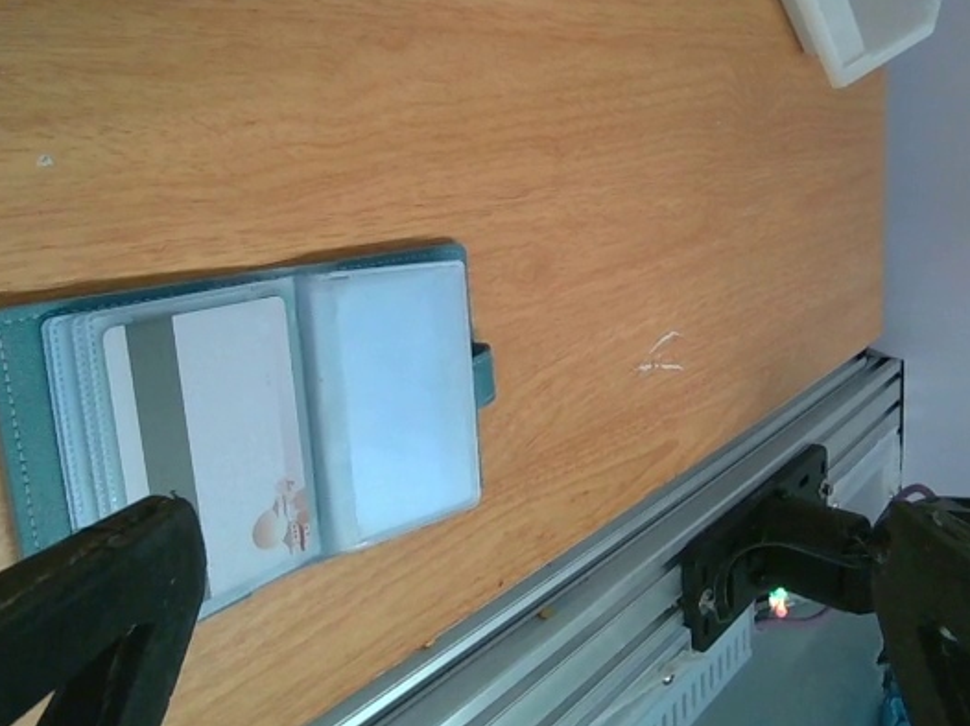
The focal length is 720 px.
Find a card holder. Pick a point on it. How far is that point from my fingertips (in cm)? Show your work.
Where the fingertips would meet: pixel (537, 539), depth ≈ 9.5 cm
Card holder: pixel (303, 400), depth ≈ 23.2 cm
Forward = object depth - fingertip depth = 23.2 - 9.5 = 13.7 cm
Right of the fingertips ≈ -7.5 cm
Down from the fingertips ≈ 0.4 cm
Straight-line distance = √(forward² + right² + down²) = √(13.7² + (-7.5)² + 0.4²) = 15.6 cm
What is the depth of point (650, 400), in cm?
39.8
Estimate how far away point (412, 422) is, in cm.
25.6
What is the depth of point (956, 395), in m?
0.691
